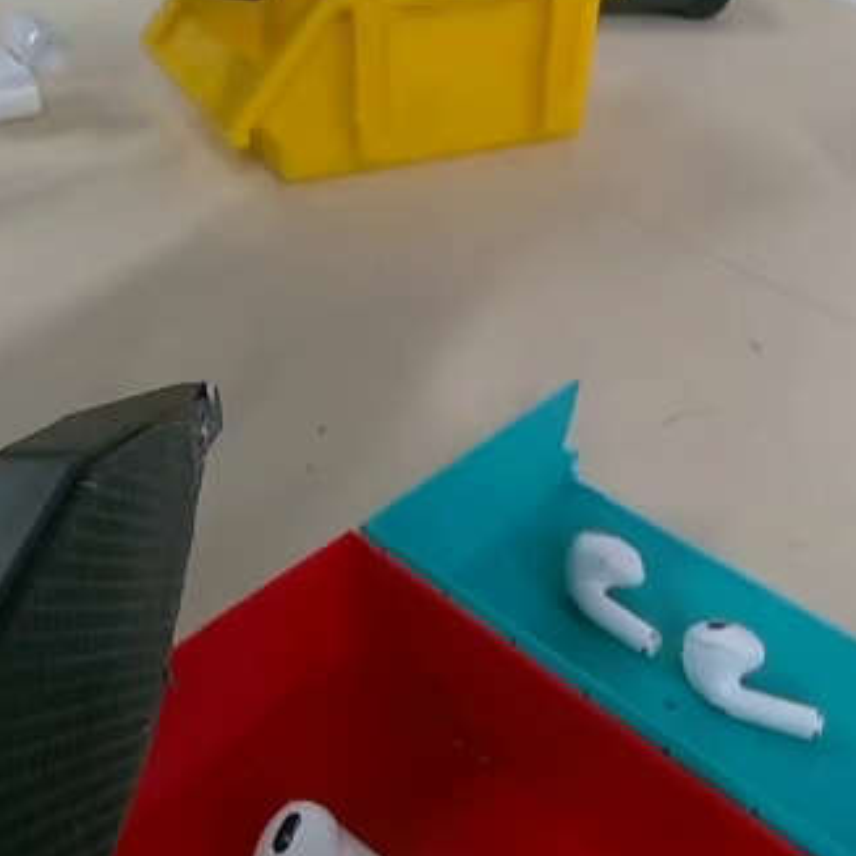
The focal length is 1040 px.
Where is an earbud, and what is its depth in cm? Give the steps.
Location: (721, 650)
Opposite edges: (696, 627), (783, 731)
Size in pixels = sqrt((783 - 696)**2 + (731 - 627)**2) = 136 px
Real size ~ 2.7 cm
Depth = focal length * real size / size in pixels = 1040 * 2.7 / 136 = 20.6 cm
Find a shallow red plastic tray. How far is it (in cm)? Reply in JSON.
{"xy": [346, 689], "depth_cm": 21.4}
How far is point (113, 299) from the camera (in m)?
0.334
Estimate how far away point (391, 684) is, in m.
0.216
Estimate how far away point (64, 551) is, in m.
0.069
